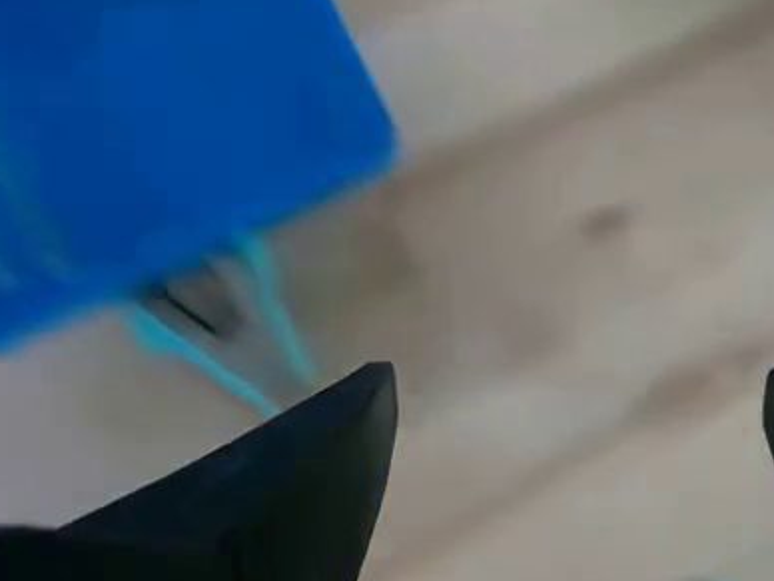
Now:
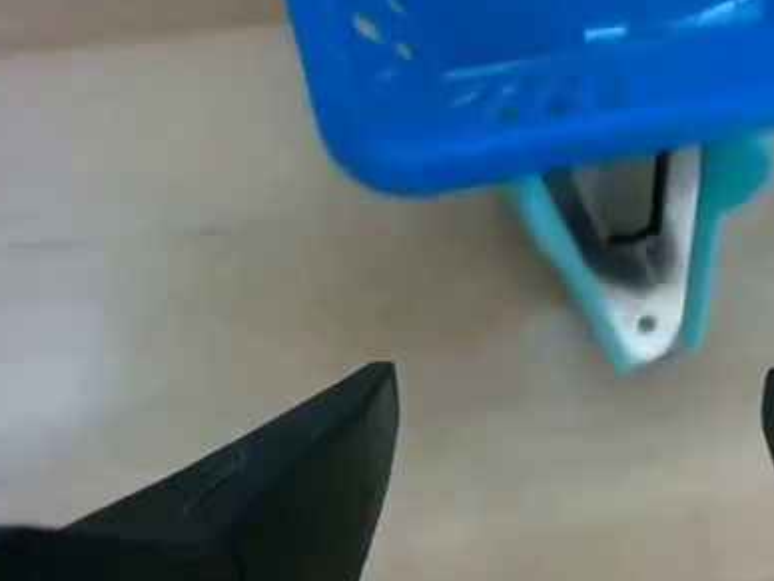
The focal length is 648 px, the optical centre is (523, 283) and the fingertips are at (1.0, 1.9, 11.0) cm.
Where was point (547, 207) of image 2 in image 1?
[152, 324]
